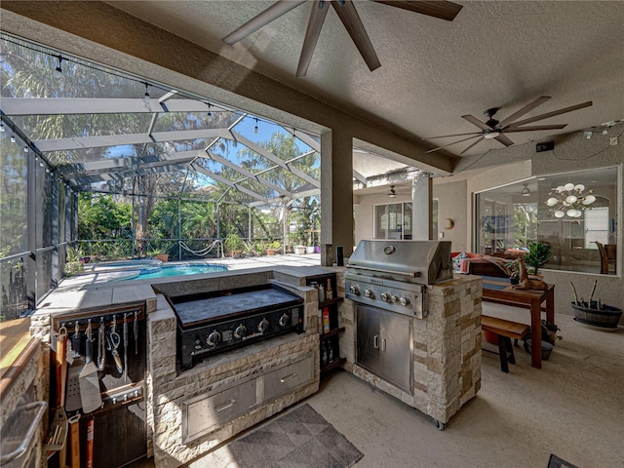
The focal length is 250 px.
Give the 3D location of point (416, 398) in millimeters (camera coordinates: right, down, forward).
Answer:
(818, 1281, 1949)

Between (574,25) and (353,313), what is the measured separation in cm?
286

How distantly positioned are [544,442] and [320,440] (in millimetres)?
1529

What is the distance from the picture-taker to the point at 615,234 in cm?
386

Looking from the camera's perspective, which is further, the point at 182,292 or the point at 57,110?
the point at 57,110

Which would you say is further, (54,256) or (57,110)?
(54,256)

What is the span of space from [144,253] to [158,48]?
7402mm

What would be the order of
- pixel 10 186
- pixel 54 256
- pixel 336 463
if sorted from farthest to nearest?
1. pixel 54 256
2. pixel 10 186
3. pixel 336 463

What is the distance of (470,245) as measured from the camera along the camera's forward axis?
21.7 feet

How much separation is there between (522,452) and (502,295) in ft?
5.30

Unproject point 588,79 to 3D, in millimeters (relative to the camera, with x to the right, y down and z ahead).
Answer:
(2815, -1574, 2545)

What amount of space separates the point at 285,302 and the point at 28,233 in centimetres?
339

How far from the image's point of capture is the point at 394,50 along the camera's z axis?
2107mm

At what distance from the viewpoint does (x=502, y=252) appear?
6074 mm

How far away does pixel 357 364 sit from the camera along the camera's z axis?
241 centimetres

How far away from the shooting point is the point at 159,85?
2143 mm

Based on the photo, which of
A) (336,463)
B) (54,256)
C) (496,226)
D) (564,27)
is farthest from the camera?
(496,226)

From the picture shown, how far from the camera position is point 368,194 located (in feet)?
31.7

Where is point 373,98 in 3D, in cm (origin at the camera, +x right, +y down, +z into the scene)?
(72, -157, 291)

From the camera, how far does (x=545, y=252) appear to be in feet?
9.92

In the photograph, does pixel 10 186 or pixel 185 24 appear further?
pixel 10 186

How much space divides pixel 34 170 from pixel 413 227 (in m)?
6.80

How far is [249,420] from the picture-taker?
1.82 m
